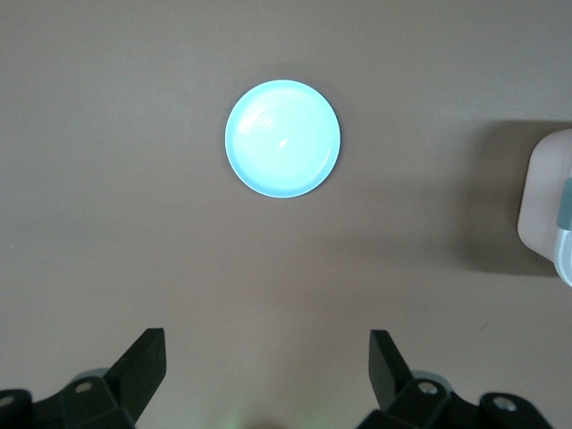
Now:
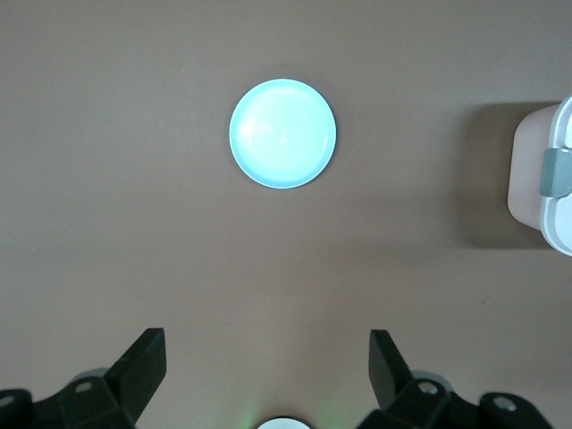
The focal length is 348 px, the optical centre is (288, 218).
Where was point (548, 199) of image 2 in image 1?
[565, 232]
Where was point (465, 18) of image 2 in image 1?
[488, 24]
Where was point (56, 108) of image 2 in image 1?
[40, 96]
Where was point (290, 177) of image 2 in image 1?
[289, 185]
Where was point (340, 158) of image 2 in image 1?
[343, 167]
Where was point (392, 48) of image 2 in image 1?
[407, 53]
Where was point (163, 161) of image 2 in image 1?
[153, 160]
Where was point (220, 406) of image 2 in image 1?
[203, 415]
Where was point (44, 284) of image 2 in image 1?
[23, 281]
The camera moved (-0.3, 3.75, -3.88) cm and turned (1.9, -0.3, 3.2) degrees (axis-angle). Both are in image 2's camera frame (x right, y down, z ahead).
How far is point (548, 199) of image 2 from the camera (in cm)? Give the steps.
Same point in image 1: (565, 232)
Lens distortion: small
With the camera's turn undone = (565, 232) rotated by (-1.9, 0.3, -3.2) degrees = (569, 228)
Disparity in y = 228 - 199 = 29 px
Pixels from centre = 228 - 218 = 10 px
Depth = (focal length * move down - pixels from centre * move ahead) / disparity = (348 * 3.75 - 10 * (-3.88)) / 29 = (1305 - (-38.8)) / 29 = 1343.8 / 29 = 46.3 cm
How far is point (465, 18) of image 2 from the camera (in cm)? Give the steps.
Same point in image 1: (488, 24)
Lens distortion: small
With the camera's turn undone = (488, 24) rotated by (-1.9, 0.3, -3.2) degrees = (476, 28)
Disparity in x = 476 - 465 = 11 px
Pixels from centre = 476 - 288 = 188 px
Depth = (focal length * move right - pixels from centre * move ahead) / disparity = (348 * (-0.3) - 188 * (-3.88)) / 11 = (-104.4 - (-729.44)) / 11 = 625.04 / 11 = 56.8 cm
